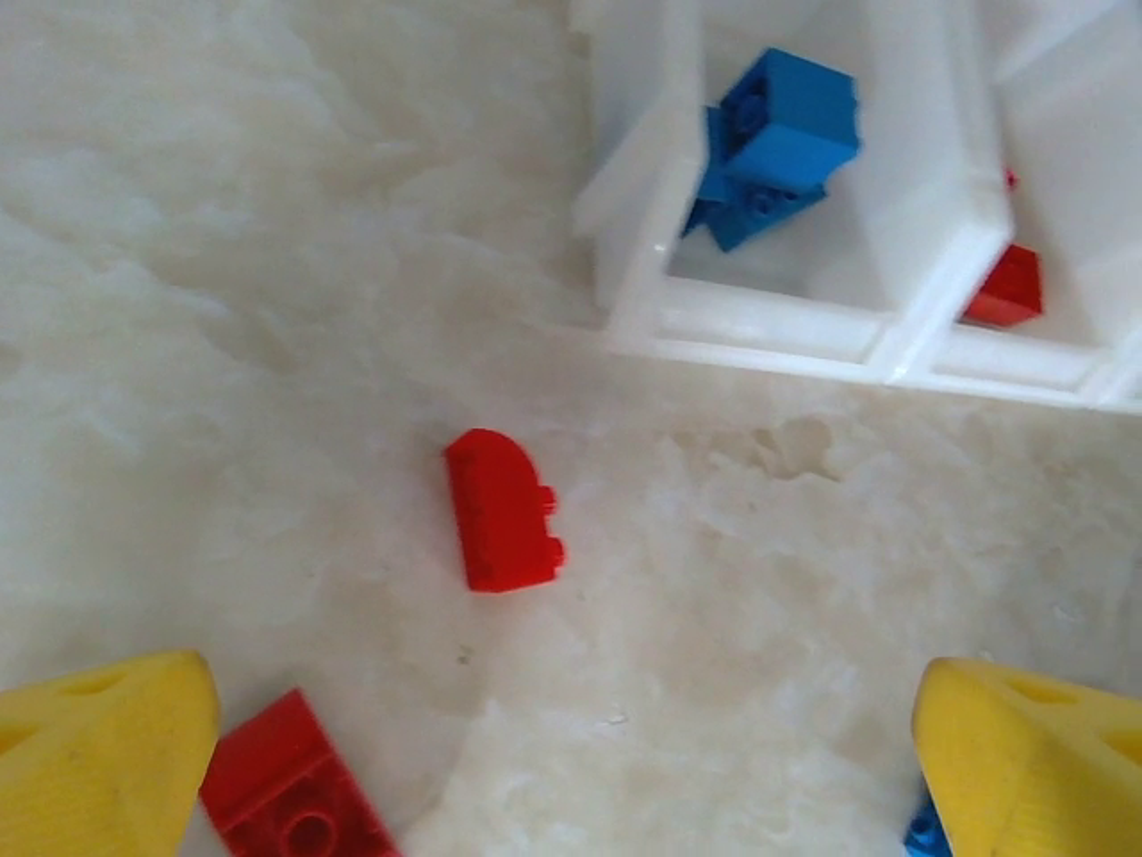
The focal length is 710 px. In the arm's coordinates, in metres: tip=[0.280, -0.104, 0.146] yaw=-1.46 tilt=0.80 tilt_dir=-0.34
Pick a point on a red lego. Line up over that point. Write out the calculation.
Red lego: pixel (502, 504)
Going straight down, the gripper lands at: (385, 644)
Gap right in the picture ~ 0.026 m
Gap up in the picture ~ 0.040 m
Picture right, in the arm's axes = (cos(yaw), sin(yaw)) = (cos(-1.46), sin(-1.46)) = (0.111, -0.994)
Picture up, in the arm's axes = (-sin(yaw), cos(yaw)) = (0.994, 0.111)
Move = gap right * picture right + gap up * picture up = 0.026 * (0.111, -0.994) + 0.040 * (0.994, 0.111) = (0.043, -0.021) m
Goal = tip + move = (0.280, -0.104) + (0.043, -0.021) = (0.323, -0.125) m
Length of the move = sqrt(0.043**2 + (-0.021)**2) = 0.048 m
Already lined up (within 0.02 m)? 0.048 >= 0.02, so no
